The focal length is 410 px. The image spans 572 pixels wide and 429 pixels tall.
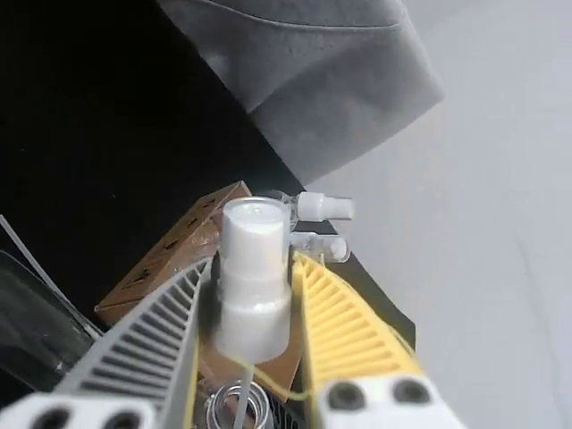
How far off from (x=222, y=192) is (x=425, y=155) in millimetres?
645

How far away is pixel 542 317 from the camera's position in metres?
0.703

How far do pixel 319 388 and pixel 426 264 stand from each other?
798 millimetres

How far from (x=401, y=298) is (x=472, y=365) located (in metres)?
0.169

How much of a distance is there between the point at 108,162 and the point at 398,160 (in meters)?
0.717

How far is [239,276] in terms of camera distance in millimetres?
113

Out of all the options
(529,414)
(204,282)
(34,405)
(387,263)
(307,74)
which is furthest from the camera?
(387,263)

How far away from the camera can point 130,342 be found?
0.089 m

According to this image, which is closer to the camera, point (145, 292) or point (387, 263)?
point (145, 292)

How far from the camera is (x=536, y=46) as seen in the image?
840 millimetres

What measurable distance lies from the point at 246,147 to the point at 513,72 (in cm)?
68.5

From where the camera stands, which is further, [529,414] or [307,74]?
[529,414]

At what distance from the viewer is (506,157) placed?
2.614ft

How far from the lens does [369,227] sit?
0.895 metres

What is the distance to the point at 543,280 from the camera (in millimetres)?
714

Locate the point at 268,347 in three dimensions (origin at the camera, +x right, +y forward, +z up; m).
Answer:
(-0.003, 0.119, -0.040)

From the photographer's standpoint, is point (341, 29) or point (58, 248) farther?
point (341, 29)

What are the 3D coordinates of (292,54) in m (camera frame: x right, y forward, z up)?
(0.015, 0.405, 0.154)

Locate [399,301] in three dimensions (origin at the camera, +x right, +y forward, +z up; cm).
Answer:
(24.6, 82.4, -18.6)

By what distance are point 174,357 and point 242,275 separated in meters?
0.031

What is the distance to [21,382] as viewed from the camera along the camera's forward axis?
21.9 cm

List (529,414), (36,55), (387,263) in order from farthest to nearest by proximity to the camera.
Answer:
(387,263) → (529,414) → (36,55)

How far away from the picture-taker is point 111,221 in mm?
293
